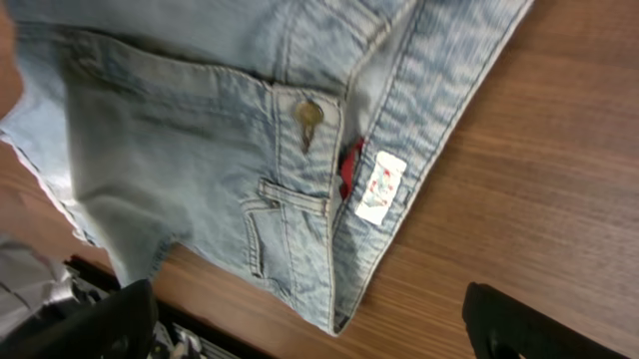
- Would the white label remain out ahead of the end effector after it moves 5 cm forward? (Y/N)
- Y.
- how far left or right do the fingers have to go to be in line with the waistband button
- Left: 0.6 cm.
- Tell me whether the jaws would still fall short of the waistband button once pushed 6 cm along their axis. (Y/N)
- Y.
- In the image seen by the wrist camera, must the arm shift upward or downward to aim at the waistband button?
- Up.
